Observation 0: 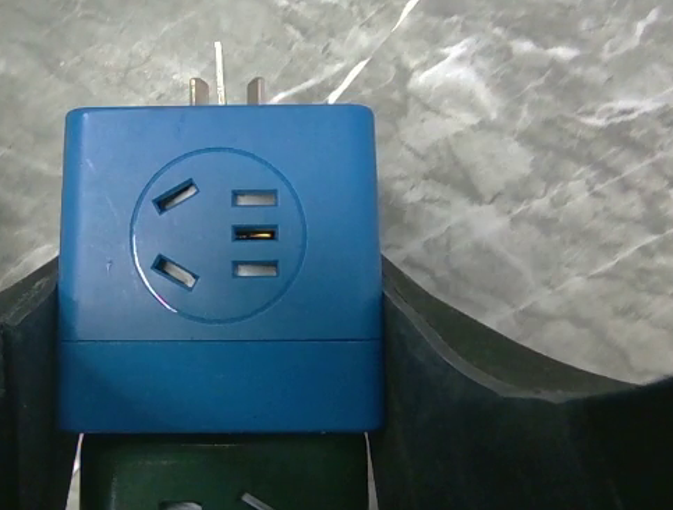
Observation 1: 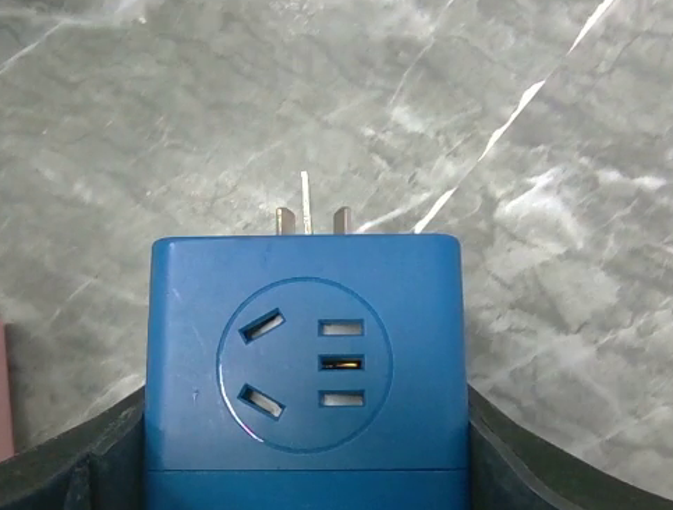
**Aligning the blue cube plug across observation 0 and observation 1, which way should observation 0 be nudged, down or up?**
down

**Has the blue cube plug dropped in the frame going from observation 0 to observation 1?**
yes

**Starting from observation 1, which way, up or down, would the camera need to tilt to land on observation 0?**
down

